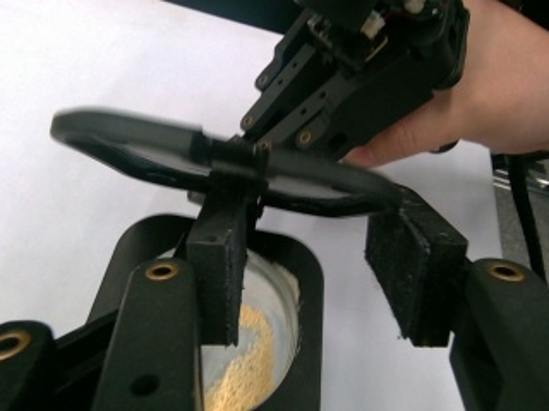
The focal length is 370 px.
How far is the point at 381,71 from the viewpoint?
0.135 m

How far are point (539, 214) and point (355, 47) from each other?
1.329 metres

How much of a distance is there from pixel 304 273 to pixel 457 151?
0.756 ft

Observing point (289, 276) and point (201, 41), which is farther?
point (201, 41)

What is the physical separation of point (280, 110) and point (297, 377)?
0.118 m

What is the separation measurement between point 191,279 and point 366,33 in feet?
0.390

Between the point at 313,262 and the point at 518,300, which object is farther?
the point at 313,262

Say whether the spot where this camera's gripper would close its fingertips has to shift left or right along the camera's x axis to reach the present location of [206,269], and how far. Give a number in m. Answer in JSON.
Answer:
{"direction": "left", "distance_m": 0.022}

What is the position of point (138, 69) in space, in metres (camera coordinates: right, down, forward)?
(-0.109, -0.109, 0.294)

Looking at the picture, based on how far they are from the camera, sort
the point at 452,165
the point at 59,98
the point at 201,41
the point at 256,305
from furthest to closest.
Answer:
1. the point at 201,41
2. the point at 452,165
3. the point at 59,98
4. the point at 256,305

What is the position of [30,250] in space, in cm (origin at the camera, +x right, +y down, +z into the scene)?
(-13.4, 2.5, 20.1)

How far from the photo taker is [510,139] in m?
0.173

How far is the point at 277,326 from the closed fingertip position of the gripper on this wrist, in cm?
4.2

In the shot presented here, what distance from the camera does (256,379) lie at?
11.5cm

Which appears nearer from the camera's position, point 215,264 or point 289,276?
point 215,264

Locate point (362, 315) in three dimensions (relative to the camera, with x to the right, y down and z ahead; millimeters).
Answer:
(51, 64, 215)

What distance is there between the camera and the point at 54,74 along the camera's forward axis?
0.276 m

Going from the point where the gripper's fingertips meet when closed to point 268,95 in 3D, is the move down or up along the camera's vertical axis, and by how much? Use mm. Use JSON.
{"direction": "up", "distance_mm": 56}

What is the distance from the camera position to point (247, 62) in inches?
12.67

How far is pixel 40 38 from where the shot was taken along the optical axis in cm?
29.4

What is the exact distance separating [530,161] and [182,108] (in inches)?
52.95

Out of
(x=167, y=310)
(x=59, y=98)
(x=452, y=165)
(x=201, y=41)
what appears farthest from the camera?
(x=201, y=41)

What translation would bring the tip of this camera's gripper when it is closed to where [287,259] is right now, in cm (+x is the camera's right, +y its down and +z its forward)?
(-0.4, 1.7, 2.2)

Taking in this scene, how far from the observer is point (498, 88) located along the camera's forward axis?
0.522 feet

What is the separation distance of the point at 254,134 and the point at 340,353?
0.125 meters

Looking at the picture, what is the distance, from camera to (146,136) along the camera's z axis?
6.9 centimetres

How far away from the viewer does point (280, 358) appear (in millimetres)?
119
